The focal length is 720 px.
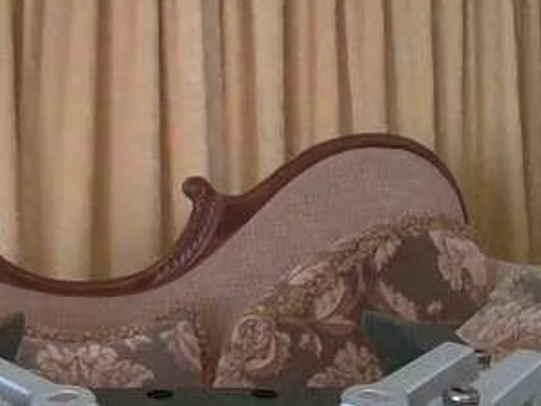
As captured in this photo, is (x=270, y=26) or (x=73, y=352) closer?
(x=73, y=352)

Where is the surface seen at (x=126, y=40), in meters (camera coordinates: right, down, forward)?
(-0.474, -0.535, 2.308)

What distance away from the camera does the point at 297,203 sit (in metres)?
1.96

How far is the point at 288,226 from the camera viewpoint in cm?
193.7

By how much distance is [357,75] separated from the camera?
2.64 metres

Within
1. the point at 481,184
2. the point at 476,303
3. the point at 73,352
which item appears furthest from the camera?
the point at 481,184

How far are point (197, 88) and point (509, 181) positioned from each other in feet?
4.09

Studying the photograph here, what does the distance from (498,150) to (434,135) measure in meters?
0.28

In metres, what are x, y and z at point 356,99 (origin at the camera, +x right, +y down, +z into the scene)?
(0.301, -0.376, 2.647)

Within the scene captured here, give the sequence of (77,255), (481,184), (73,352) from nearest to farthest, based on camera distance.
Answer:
1. (73,352)
2. (77,255)
3. (481,184)

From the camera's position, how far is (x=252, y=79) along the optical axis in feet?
8.17

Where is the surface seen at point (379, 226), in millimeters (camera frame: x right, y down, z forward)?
(261, 56, 1831)

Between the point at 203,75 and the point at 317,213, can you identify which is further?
the point at 203,75

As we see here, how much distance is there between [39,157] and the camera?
225.1cm

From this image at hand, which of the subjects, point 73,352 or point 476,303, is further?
point 476,303

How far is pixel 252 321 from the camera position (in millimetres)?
1688

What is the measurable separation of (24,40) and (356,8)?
1183mm

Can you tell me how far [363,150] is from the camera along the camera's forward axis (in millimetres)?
2039

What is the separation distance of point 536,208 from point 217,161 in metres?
1.29

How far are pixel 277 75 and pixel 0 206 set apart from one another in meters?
1.04

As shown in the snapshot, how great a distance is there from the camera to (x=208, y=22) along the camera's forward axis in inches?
93.96

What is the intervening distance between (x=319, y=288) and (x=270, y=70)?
1.01 metres

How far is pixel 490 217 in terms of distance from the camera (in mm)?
2838
